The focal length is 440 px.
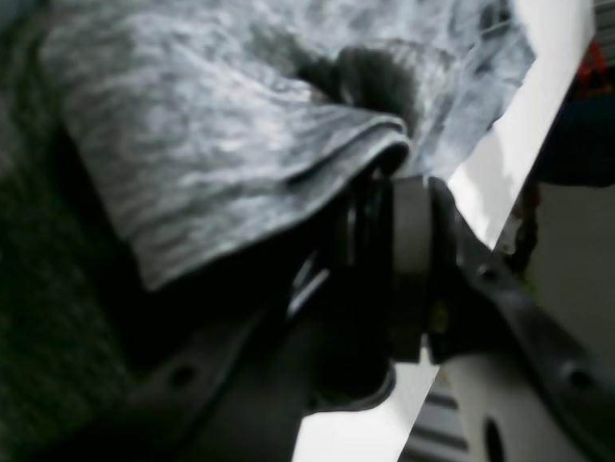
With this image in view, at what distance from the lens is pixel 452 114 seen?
292mm

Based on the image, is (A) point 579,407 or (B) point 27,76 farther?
(B) point 27,76

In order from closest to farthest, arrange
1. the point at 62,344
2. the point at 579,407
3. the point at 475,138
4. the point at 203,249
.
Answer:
1. the point at 579,407
2. the point at 203,249
3. the point at 62,344
4. the point at 475,138

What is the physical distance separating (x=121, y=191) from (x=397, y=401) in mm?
215

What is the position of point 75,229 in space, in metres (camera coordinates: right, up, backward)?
(-0.057, 0.000, -0.124)

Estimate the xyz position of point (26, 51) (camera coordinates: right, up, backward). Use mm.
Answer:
(-63, 41, -114)

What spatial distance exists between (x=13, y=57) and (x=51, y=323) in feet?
0.211

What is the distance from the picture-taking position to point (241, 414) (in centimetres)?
6.5

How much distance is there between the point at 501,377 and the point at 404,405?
210mm

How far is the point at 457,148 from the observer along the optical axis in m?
0.299

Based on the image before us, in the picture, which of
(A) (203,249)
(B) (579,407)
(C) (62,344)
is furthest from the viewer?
(C) (62,344)

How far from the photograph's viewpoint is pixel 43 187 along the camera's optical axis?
119mm

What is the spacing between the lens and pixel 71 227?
4.86 inches

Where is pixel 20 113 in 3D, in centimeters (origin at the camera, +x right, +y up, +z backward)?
(-6.5, 2.7, -11.6)

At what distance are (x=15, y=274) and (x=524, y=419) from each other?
11.9 centimetres

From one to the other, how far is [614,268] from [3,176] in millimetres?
2747

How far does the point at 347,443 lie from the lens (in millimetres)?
222

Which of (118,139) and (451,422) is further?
(451,422)

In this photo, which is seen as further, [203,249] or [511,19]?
[511,19]

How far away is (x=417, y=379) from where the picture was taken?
0.273m

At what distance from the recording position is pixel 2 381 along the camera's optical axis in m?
0.122

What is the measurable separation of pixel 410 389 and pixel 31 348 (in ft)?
0.677

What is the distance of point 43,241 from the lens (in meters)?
0.121
